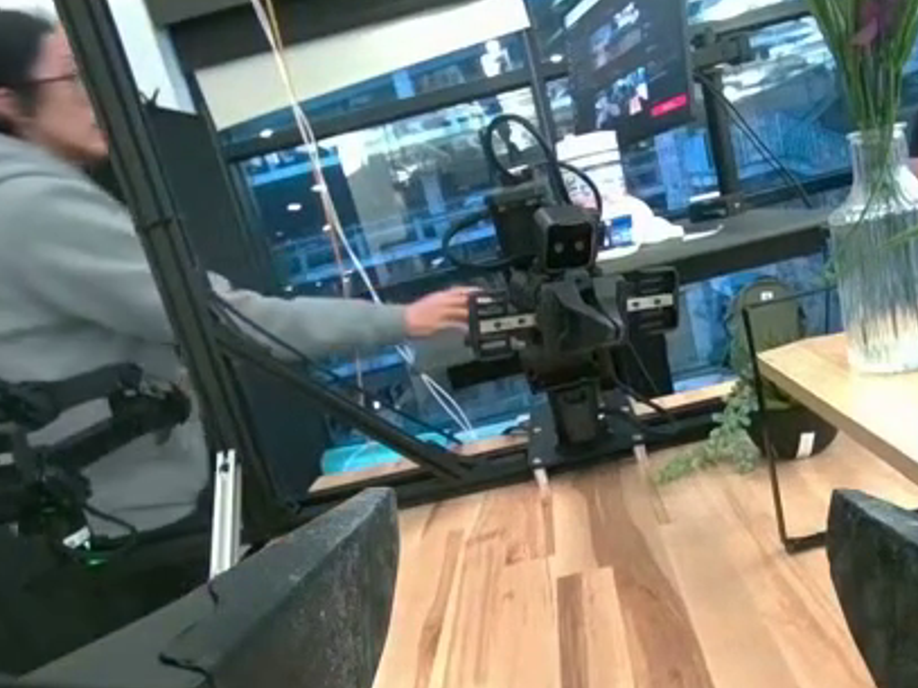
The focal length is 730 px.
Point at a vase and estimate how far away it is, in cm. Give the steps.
Position in the image: (894, 276)
Endpoints: (879, 131), (906, 371)
Size in the image = sqrt((906 - 879)**2 + (371 - 131)**2) = 242 px
Actual size ~ 12.6 cm
Distance = focal length * actual size / size in the image = 730 * 12.6 / 242 = 38.0 cm
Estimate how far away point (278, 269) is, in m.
3.690
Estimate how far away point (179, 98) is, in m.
3.280
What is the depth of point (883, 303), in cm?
38.4
